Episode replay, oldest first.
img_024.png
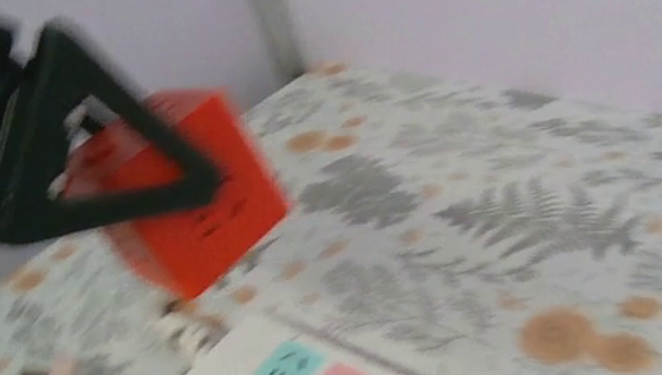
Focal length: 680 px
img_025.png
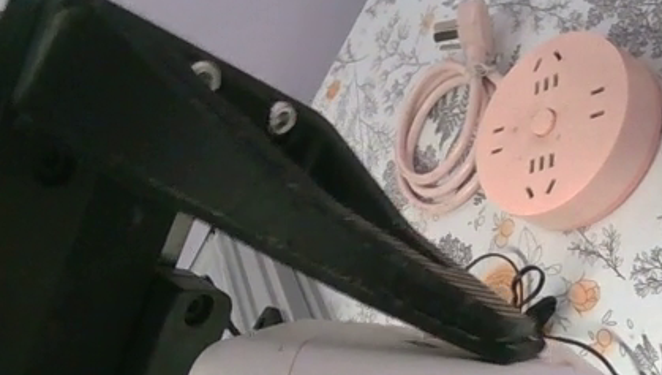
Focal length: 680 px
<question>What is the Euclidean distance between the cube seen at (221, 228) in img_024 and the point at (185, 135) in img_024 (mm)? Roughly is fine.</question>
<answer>Approximately 40 millimetres.</answer>
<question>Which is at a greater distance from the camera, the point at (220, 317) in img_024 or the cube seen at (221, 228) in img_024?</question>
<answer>The point at (220, 317) in img_024 is more distant.</answer>
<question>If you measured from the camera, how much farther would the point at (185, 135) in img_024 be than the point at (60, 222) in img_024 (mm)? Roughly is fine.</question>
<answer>About 36 millimetres.</answer>
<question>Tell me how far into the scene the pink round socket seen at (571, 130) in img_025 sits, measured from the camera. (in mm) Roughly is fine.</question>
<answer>Around 329 millimetres.</answer>
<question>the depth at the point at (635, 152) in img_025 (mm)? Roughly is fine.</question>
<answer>Roughly 310 millimetres.</answer>
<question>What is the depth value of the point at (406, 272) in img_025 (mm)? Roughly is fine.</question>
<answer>91 millimetres from the camera.</answer>
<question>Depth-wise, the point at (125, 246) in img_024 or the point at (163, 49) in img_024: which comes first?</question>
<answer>The closer one is the point at (125, 246) in img_024.</answer>
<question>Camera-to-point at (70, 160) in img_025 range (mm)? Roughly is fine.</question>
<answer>It's 111 millimetres away.</answer>
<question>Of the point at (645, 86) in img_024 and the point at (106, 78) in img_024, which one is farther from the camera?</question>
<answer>The point at (645, 86) in img_024 sits farther back.</answer>
